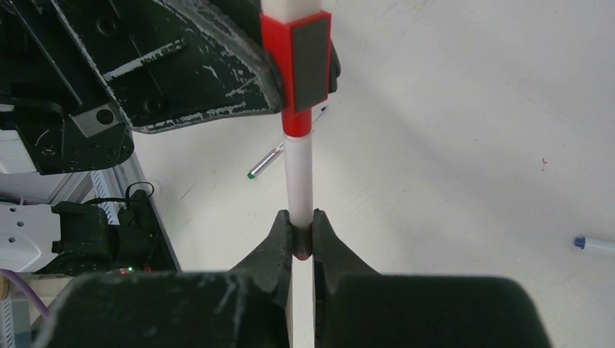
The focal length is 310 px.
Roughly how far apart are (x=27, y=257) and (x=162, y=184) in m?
0.204

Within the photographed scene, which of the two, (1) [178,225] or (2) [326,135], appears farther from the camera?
(1) [178,225]

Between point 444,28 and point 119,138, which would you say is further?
point 444,28

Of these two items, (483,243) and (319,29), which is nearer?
(319,29)

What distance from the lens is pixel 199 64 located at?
0.097 meters

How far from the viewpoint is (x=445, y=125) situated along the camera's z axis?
318 millimetres

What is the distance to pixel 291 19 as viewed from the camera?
0.248 feet

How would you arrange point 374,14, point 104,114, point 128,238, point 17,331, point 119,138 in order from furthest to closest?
point 17,331
point 128,238
point 374,14
point 119,138
point 104,114

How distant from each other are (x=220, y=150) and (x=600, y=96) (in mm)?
427

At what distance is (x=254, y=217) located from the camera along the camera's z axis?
1.333 ft

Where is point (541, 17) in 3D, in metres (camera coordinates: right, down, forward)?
(0.224, -0.153, 0.298)

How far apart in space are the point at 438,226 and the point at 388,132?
113mm

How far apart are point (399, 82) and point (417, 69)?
0.074ft

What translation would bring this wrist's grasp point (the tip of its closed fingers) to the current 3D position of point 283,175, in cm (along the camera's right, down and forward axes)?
(-2.9, -1.9, 25.0)

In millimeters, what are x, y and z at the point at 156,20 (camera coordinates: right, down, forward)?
(-49, -51, 101)

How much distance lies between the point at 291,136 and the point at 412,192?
250mm

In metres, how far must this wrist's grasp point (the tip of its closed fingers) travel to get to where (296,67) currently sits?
0.082

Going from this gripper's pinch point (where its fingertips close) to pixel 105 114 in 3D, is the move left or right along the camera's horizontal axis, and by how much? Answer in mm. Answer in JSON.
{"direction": "left", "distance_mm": 87}

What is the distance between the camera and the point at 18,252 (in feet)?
1.044

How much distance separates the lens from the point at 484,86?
30.8 cm

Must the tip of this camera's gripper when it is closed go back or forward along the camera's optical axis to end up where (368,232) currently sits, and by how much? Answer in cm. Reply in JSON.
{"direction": "forward", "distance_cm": 18.3}

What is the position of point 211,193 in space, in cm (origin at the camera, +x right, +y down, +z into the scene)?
(-13.9, 2.5, 45.2)

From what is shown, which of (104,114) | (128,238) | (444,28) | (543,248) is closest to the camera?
(104,114)

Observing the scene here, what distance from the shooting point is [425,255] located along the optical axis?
0.301m

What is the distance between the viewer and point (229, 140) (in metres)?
0.457

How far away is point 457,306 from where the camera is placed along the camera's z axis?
33mm

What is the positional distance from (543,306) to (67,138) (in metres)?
0.367
